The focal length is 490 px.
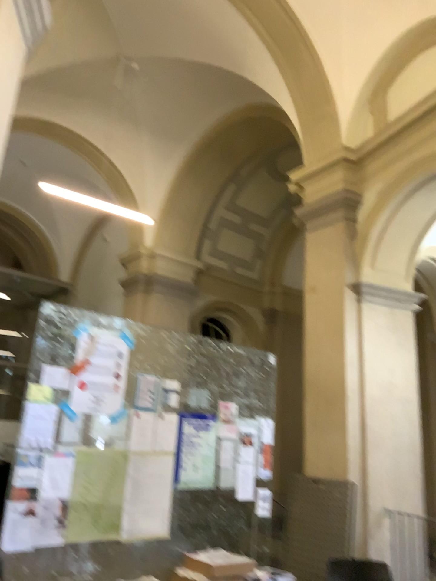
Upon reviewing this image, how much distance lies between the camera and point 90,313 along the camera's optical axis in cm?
384

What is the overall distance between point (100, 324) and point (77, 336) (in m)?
0.24

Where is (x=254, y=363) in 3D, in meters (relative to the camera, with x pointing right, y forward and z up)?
(0.35, 4.81, -0.73)

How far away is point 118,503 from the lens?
3.60 meters

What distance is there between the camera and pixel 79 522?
11.1 feet

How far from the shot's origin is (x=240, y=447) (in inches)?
177

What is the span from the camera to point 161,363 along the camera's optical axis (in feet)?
13.5

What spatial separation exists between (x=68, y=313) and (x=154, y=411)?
1.06 meters

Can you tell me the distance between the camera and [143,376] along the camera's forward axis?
397 centimetres

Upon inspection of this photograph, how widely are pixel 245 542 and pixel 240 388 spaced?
131 centimetres

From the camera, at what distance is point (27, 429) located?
3.31m

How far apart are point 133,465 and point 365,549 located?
5.78 ft

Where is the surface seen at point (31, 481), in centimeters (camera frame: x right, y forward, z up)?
(-125, 324, -128)

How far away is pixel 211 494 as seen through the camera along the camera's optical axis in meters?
4.19

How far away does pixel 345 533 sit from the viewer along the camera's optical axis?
343 cm

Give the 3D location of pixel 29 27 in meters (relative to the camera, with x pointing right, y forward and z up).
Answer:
(-1.35, 3.47, 1.87)
